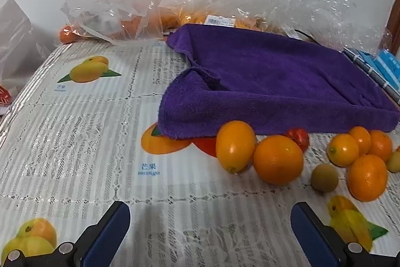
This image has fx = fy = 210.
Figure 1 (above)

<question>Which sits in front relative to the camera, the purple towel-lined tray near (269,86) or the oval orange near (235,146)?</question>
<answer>oval orange</answer>
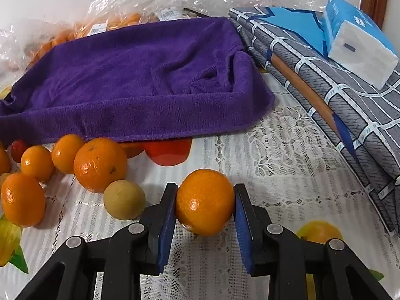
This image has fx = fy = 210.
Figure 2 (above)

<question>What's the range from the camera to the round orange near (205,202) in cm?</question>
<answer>9.7</answer>
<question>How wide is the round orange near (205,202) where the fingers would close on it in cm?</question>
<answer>3.0</answer>
